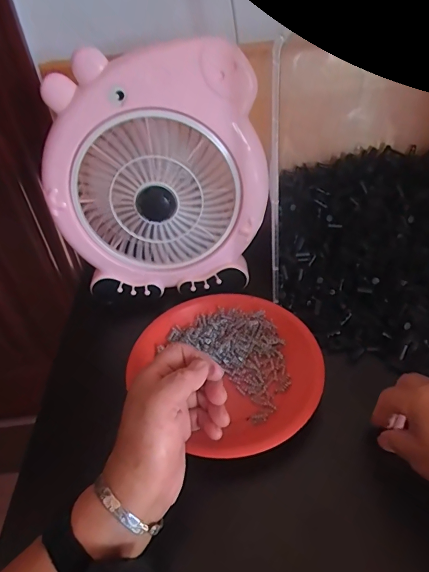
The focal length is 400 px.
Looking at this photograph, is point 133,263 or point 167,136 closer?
point 167,136

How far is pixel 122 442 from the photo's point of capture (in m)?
0.270

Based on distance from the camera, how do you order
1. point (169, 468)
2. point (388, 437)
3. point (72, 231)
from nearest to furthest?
point (169, 468) < point (388, 437) < point (72, 231)

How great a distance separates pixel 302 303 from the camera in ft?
1.564

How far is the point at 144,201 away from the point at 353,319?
0.878 ft

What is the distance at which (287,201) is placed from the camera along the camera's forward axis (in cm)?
51.0

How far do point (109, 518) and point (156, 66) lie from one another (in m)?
0.371

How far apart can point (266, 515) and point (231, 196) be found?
1.113 feet

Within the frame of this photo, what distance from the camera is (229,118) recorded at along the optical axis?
405 millimetres

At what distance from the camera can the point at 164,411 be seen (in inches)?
10.69

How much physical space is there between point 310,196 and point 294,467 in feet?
1.053

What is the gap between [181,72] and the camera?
14.79 inches

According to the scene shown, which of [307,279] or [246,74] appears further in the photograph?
[307,279]

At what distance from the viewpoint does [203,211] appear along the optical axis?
44.9 centimetres

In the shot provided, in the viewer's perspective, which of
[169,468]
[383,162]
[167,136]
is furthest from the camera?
[383,162]

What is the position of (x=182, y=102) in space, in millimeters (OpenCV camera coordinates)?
(-31, -178, 389)

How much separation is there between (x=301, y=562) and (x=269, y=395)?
0.171 meters

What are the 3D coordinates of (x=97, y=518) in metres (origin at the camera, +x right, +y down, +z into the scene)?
(-0.073, 0.146, 0.252)

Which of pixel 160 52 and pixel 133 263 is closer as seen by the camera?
pixel 160 52

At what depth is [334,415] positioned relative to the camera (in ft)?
1.405

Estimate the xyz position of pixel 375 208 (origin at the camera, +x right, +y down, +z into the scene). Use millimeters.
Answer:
(200, -96, 499)

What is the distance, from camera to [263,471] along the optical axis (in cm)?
41.4

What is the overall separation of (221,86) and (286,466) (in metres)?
0.387
